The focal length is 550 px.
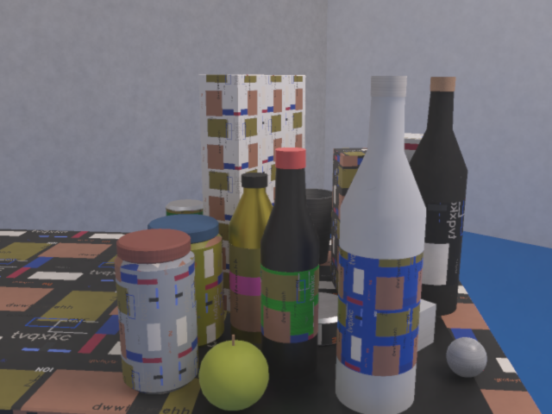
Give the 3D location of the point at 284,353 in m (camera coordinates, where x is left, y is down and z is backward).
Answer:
(-0.008, 0.148, -0.551)

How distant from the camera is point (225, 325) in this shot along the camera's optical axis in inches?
26.64

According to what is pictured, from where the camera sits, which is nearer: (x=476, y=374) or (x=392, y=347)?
(x=392, y=347)

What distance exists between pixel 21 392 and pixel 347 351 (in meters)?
0.32

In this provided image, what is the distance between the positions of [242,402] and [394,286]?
0.17 metres

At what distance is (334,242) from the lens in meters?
0.79

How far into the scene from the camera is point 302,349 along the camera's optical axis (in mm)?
552

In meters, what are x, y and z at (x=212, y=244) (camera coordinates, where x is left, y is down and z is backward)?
(0.070, 0.041, -0.602)

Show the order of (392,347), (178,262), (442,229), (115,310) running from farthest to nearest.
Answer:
(115,310)
(442,229)
(178,262)
(392,347)

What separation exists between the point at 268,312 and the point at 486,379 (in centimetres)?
23.3

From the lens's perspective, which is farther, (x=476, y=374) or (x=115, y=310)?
(x=115, y=310)

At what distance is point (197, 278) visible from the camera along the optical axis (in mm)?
595

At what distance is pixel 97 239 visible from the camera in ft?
3.40

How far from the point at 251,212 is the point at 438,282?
0.870 ft

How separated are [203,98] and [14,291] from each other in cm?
40.1

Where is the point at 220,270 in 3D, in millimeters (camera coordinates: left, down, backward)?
(63, 72, -622)

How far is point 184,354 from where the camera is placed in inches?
20.89

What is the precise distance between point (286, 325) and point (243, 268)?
9.6 centimetres

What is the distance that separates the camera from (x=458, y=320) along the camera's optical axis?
0.69 meters

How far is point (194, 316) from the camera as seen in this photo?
54.1 centimetres

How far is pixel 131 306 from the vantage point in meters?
0.51

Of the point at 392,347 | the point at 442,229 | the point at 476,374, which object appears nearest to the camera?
the point at 392,347

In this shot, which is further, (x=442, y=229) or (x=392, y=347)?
(x=442, y=229)
